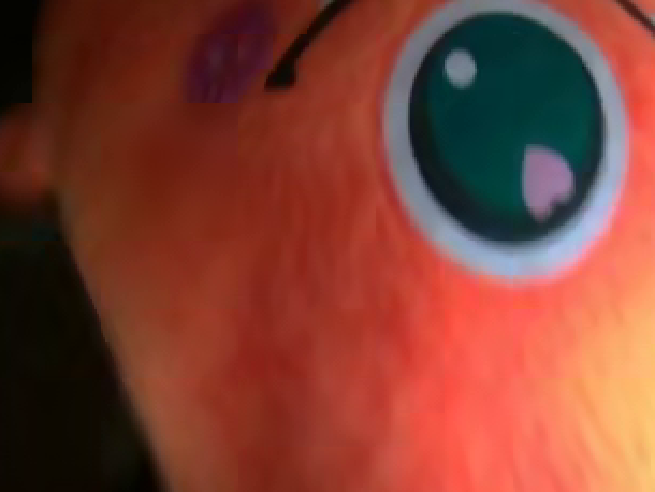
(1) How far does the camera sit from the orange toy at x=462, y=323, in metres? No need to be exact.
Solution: Approximately 0.06 metres.
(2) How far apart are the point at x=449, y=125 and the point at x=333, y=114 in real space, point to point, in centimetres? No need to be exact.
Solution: Approximately 1 centimetre.
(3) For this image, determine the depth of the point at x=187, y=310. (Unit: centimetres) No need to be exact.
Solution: Approximately 6 centimetres.
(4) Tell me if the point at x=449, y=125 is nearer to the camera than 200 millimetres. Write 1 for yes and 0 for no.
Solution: 1
